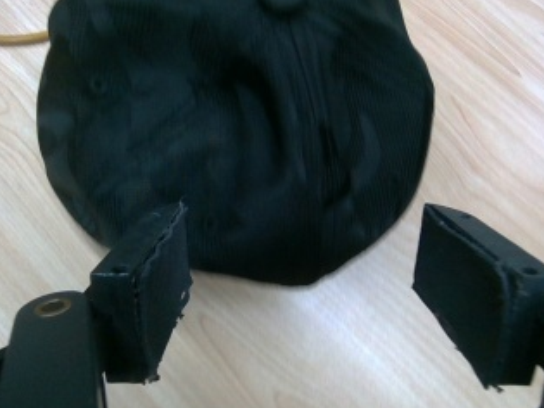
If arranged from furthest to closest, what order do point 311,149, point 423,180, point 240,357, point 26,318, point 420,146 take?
point 423,180 > point 240,357 > point 420,146 > point 311,149 > point 26,318

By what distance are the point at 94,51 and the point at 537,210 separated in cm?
29.3

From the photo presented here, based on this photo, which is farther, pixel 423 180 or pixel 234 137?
pixel 423 180

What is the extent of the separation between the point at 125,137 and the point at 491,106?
0.269 m

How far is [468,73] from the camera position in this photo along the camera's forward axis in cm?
28.8

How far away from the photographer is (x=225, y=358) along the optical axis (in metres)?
0.215

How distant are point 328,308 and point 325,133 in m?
0.138

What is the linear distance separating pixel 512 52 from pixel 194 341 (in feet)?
1.052

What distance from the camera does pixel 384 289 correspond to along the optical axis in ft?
0.774

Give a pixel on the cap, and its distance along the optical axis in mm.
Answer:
(242, 127), 127 mm

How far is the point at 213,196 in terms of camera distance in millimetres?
130

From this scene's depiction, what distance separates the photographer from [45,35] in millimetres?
247

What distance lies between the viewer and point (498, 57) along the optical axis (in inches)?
11.63

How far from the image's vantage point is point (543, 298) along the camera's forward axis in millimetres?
65

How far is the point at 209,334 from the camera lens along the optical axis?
0.713 ft

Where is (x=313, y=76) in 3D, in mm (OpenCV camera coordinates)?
(13, -41, 120)

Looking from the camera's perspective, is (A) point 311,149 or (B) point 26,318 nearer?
(B) point 26,318

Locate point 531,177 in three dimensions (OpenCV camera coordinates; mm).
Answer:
(189, -20, 273)
